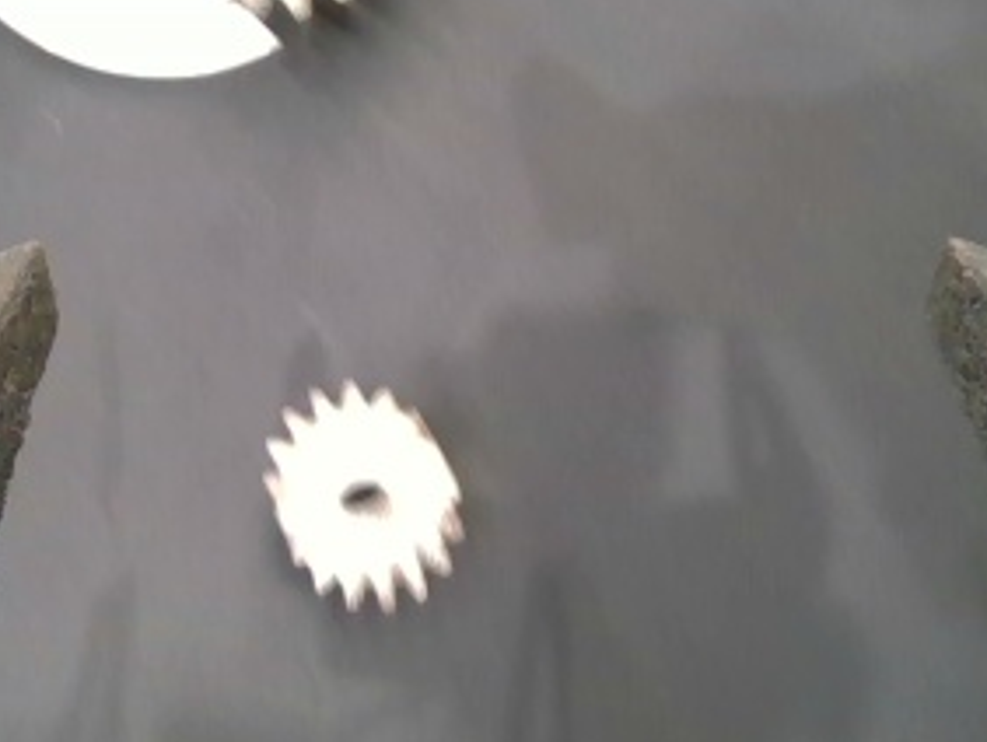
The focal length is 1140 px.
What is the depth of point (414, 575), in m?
0.25
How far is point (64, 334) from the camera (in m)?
0.29
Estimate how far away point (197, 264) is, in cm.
28.2
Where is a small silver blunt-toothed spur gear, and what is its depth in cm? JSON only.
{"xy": [358, 481], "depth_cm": 25.2}
